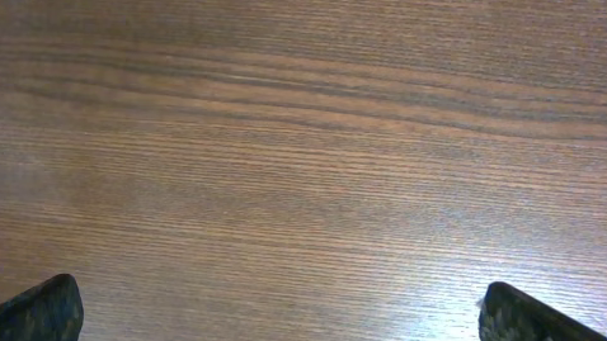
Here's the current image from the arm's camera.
A string stretched from the spot at pixel 536,252 to the spot at pixel 440,232 would measure 5.4 cm.
As far as I can tell, the spot at pixel 310,24 is 22.5 cm from the camera.
In this image, the depth of the spot at pixel 155,284 is roughly 23.4 cm.
As far as I can tell, the spot at pixel 440,232 is 23.2 cm from the camera.
Looking through the camera, the spot at pixel 116,151 is about 22.9 cm away.
